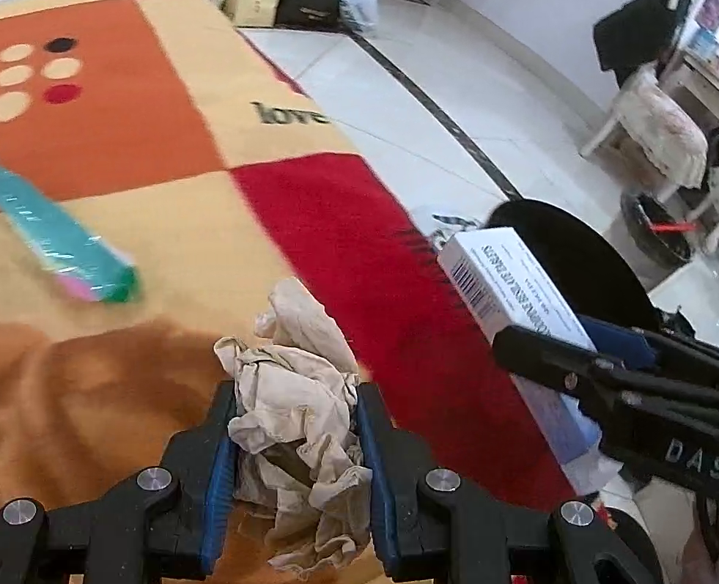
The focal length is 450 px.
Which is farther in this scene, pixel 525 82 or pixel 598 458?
pixel 525 82

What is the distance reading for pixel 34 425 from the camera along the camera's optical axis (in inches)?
5.19

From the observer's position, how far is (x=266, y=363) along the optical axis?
0.354ft

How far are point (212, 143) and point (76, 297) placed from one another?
0.134m

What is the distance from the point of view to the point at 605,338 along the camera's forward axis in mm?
192

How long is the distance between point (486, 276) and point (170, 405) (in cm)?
13.8

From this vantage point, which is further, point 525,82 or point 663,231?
point 525,82

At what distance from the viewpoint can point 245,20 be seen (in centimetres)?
153.5

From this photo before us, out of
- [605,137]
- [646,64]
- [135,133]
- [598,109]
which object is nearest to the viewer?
[135,133]

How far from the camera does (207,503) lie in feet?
0.238

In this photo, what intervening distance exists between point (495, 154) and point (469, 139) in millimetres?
109

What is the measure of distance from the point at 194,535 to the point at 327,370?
0.058 meters

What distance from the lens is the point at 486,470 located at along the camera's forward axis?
189mm

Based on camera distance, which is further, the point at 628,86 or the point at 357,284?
the point at 628,86

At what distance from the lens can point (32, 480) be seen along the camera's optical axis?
120 mm

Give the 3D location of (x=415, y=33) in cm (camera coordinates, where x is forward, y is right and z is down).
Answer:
(217.3, 34.6, -140.1)

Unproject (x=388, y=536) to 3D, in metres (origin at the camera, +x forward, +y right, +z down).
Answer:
(0.071, 0.006, 0.043)

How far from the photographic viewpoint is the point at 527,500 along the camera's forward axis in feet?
0.610

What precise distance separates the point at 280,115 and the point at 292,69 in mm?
1303

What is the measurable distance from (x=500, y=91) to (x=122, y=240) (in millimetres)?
2213

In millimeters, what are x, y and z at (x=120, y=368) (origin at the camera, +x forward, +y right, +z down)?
(159, -94, 31)

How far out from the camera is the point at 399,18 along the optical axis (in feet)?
7.494

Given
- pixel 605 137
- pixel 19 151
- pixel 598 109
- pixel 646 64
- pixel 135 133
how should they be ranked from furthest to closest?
1. pixel 598 109
2. pixel 605 137
3. pixel 646 64
4. pixel 135 133
5. pixel 19 151
